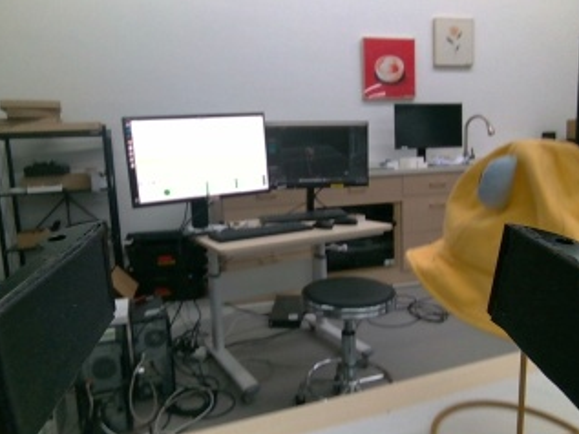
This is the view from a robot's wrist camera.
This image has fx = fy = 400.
1. What's the z-distance of the point at (260, 212) from the camera? A rough figure will do.
261 cm
2. Okay, the point at (324, 143) versus the point at (263, 394): which one's closer to the camera?
The point at (263, 394)
3. Which of the point at (227, 298) or the point at (115, 241) is the shorter distance from the camera?
The point at (227, 298)
